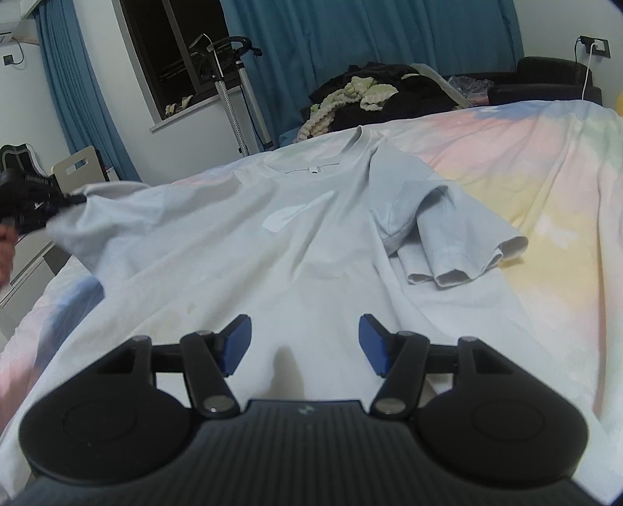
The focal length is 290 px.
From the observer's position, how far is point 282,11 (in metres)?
1.13

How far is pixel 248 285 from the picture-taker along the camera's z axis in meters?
0.25

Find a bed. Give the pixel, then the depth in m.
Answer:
[545,163], 0.287 m

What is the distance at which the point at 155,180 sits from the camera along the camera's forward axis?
1.76 metres

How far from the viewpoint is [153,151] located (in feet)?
5.41

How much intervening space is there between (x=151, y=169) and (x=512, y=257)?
2.02 meters

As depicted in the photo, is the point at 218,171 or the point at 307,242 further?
the point at 218,171

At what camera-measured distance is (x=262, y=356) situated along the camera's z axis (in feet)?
0.62

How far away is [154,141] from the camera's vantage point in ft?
5.29

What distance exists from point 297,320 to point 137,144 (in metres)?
1.95

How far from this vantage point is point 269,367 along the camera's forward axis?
0.18m

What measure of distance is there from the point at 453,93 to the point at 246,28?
1.07 meters

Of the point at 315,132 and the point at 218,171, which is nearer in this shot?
the point at 218,171

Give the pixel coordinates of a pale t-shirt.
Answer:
(241, 249)

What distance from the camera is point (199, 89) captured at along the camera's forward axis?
1.51 m

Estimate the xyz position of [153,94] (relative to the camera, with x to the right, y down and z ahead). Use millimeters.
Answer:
(-993, -1030, 1511)

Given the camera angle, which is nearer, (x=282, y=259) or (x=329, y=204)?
(x=282, y=259)

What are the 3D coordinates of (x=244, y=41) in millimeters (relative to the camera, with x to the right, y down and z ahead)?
(-249, -866, 954)

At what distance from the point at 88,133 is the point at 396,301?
213.6 centimetres
